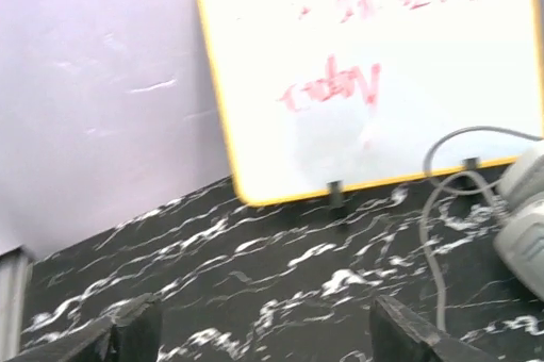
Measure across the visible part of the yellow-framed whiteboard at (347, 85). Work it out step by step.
Physical size ≈ 35.3 cm
Edge pixels: (218, 98), (543, 67)
Size in the image = √((543 - 218)² + (98 - 67)²) = 326 px
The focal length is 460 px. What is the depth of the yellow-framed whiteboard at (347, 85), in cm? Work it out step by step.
Depth = focal length · physical size / size in the image = 460 · 35.3 / 326 = 49.8 cm
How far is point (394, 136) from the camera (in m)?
0.515
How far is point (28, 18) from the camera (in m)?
0.486
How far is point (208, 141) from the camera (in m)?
0.640
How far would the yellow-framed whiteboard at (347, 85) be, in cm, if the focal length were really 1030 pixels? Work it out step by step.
Depth = focal length · physical size / size in the image = 1030 · 35.3 / 326 = 111.5 cm
